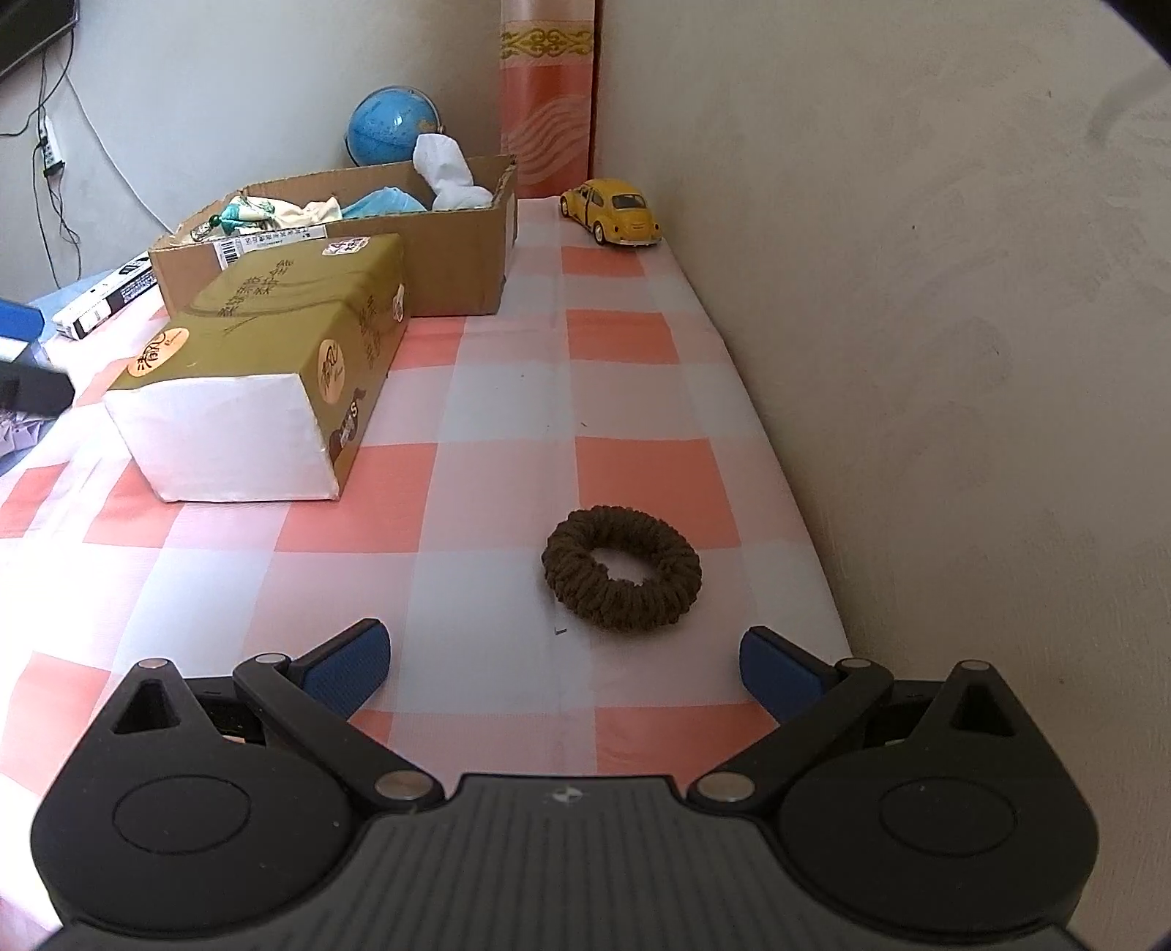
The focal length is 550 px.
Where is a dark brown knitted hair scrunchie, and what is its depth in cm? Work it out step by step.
Location: (579, 579)
Edge pixels: (551, 535), (692, 603)
Size in pixels = √((692 - 551)² + (603 - 535)²) = 157 px
Physical size ≈ 4.7 cm
Depth = focal length · physical size / size in pixels = 550 · 4.7 / 157 = 16.5 cm
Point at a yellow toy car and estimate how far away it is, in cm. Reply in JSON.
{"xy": [607, 206], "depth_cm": 36.3}
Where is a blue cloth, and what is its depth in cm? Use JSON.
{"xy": [388, 200], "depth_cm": 28.5}
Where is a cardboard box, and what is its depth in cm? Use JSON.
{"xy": [249, 397], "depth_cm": 15.6}
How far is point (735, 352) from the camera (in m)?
0.273
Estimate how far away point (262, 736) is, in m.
0.078
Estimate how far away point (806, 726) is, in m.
0.067
